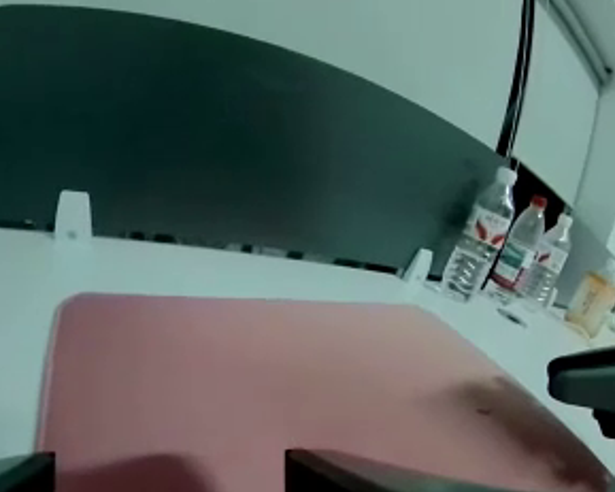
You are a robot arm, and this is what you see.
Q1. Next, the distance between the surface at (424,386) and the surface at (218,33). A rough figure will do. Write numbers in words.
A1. thirty-eight centimetres

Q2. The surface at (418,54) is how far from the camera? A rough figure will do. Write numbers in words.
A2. sixty-seven centimetres

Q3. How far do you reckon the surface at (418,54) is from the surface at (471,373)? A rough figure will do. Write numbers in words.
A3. sixty-three centimetres

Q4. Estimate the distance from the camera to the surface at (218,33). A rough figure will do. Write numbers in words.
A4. thirty-one centimetres

